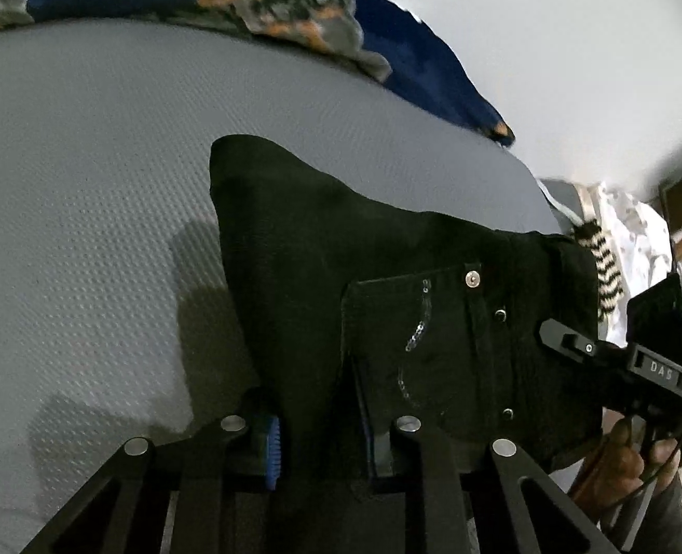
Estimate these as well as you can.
the black pants at x=348, y=259 depth (from camera) (centimeters): 14.4
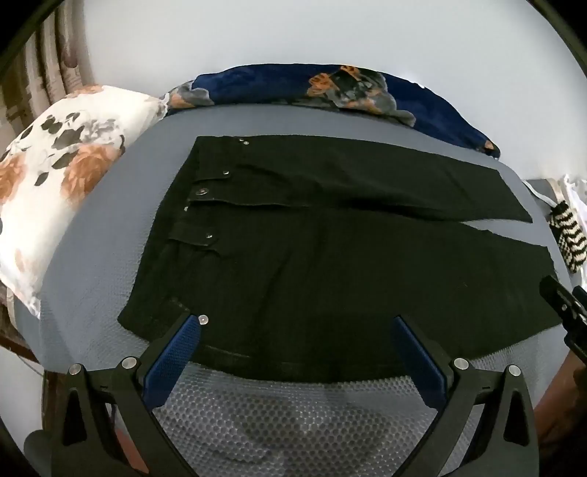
pixel x=266, y=405 depth (from camera) (centimeters): 17.1
